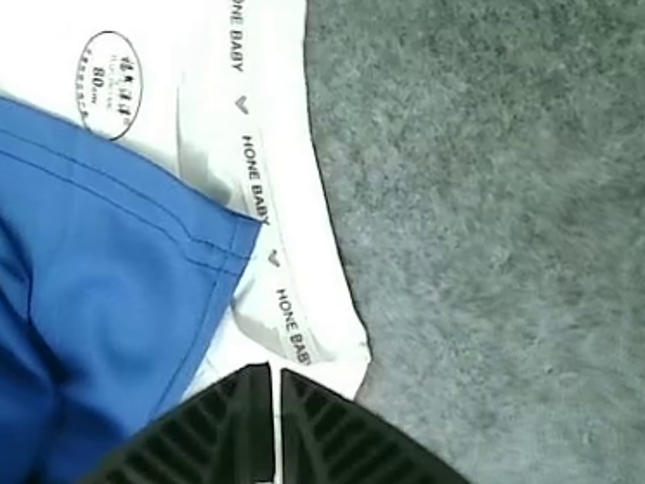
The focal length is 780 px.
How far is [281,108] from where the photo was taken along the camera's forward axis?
24.0 cm

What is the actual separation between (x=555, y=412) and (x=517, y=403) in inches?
0.48

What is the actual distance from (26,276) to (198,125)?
75 millimetres

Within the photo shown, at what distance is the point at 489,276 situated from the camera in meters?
0.244

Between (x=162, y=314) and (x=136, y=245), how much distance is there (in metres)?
0.023

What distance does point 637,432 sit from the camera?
0.809 feet

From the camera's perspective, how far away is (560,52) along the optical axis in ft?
0.758

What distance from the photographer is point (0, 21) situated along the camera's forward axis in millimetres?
241

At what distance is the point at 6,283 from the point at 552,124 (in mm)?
175

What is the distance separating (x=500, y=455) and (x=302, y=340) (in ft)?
0.244

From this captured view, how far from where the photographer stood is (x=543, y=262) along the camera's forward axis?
242 millimetres

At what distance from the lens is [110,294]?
245mm

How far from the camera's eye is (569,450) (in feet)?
0.821

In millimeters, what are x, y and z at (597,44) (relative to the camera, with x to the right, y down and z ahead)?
(80, -57, 229)

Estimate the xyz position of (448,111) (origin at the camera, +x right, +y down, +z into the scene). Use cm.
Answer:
(3.8, -3.9, 23.8)

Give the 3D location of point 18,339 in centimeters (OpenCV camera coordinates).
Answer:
(-9.6, 3.1, 24.8)

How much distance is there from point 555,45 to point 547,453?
0.127m

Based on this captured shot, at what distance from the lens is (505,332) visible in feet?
0.808
